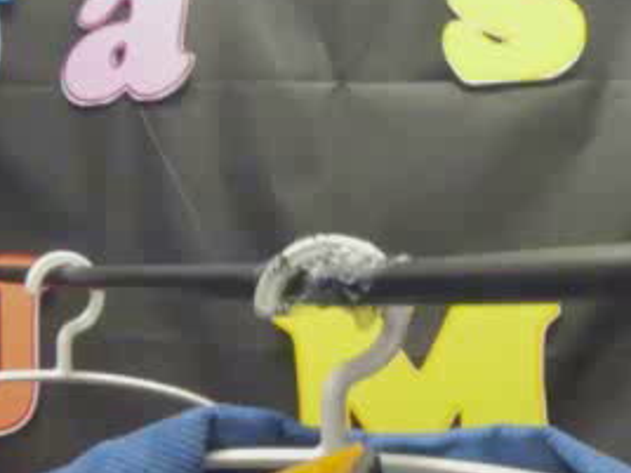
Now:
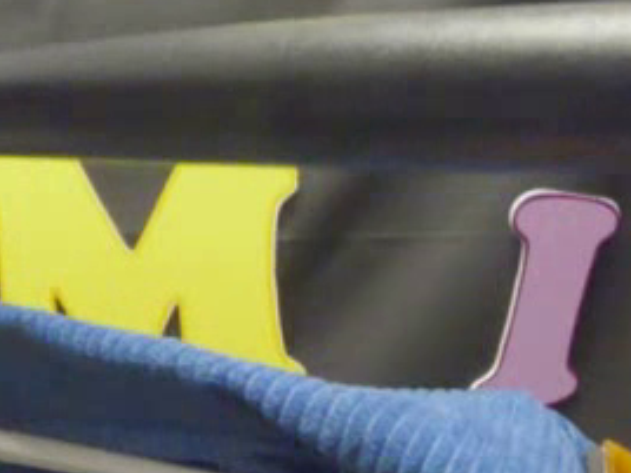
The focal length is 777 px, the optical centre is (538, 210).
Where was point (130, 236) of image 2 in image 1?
[417, 360]
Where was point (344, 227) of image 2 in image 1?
[602, 342]
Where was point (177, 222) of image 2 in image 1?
[457, 346]
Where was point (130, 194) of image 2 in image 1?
[416, 327]
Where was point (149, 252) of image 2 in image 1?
[433, 372]
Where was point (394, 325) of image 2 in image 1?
out of view
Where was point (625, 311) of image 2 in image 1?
out of view
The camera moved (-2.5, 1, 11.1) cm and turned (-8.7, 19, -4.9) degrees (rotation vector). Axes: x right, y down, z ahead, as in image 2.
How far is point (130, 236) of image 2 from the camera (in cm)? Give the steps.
In image 1: (417, 360)
Lens distortion: too large to triangulate
Depth: about 66.3 cm
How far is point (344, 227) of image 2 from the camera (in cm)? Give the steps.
In image 1: (602, 342)
Lens distortion: too large to triangulate
Depth: about 71.5 cm
